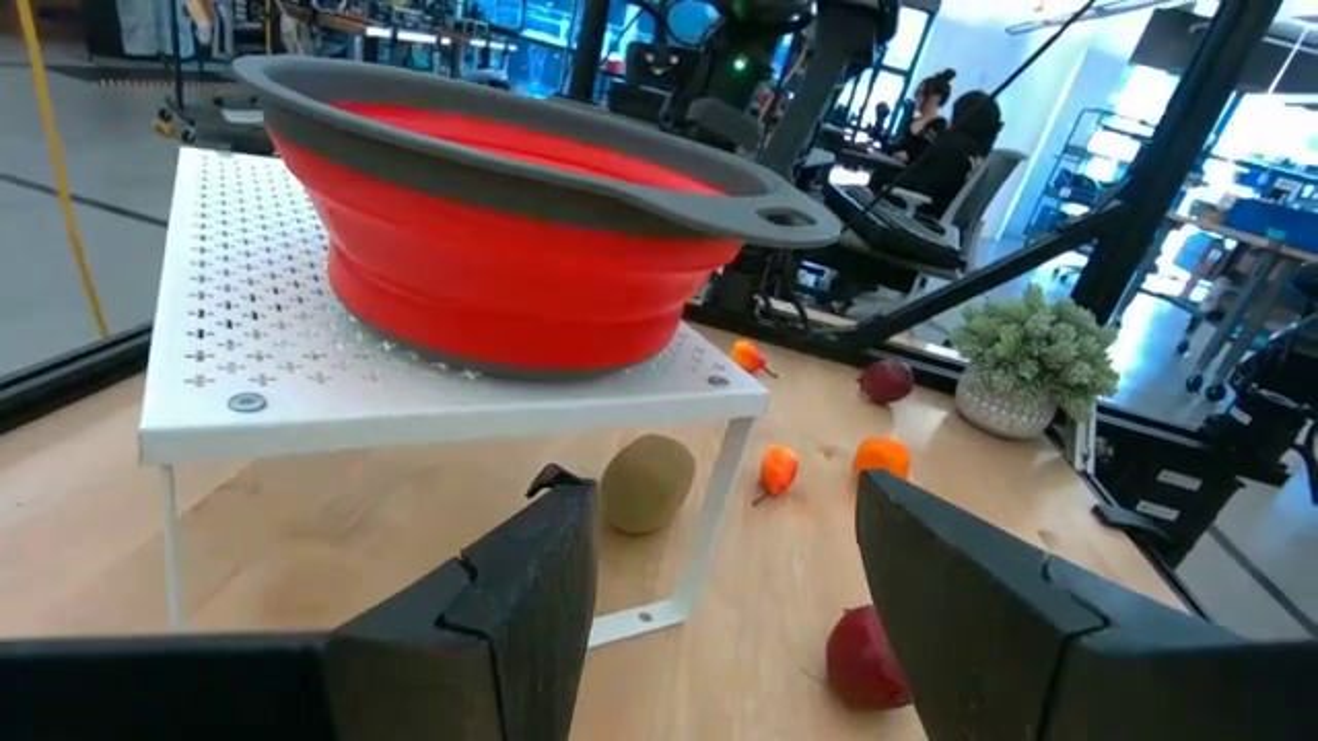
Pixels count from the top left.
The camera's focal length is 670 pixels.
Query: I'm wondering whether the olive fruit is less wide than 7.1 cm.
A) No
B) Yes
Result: B
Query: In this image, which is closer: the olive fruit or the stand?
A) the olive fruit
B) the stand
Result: B
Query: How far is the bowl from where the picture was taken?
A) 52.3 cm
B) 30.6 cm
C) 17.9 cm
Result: C
